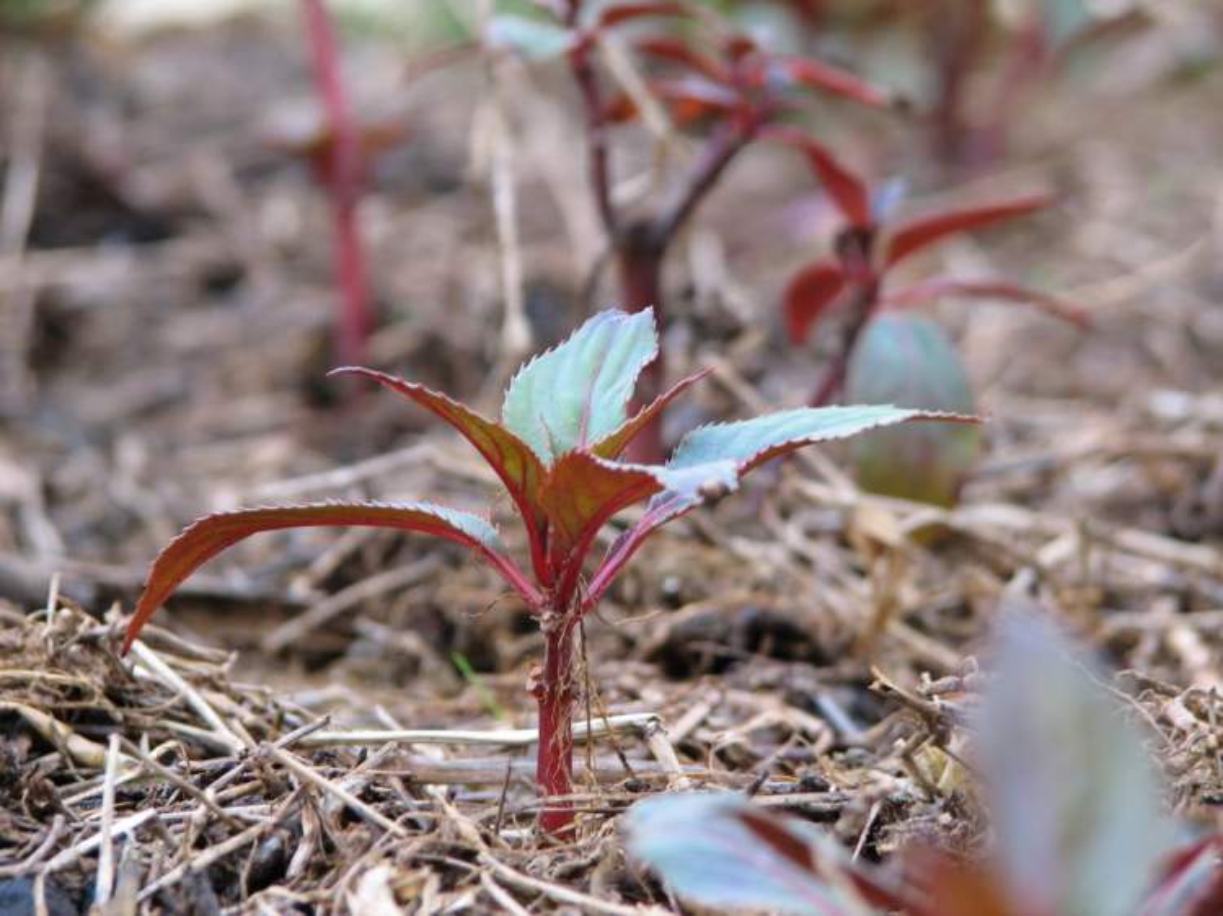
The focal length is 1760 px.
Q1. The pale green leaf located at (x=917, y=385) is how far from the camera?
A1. The pale green leaf located at (x=917, y=385) sits 40.3 cm from the camera.

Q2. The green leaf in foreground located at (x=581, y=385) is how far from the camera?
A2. The green leaf in foreground located at (x=581, y=385) sits 28.7 cm from the camera.

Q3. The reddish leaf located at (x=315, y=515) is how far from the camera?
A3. The reddish leaf located at (x=315, y=515) sits 27.5 cm from the camera.

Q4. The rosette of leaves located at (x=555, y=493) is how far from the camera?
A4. The rosette of leaves located at (x=555, y=493) sits 26.7 cm from the camera.

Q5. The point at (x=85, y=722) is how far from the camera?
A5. The point at (x=85, y=722) sits 33.1 cm from the camera.

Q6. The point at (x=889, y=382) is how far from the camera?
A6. The point at (x=889, y=382) sits 40.3 cm from the camera.

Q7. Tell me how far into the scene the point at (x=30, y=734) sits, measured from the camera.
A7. In camera coordinates, the point at (x=30, y=734) has a depth of 31.8 cm.

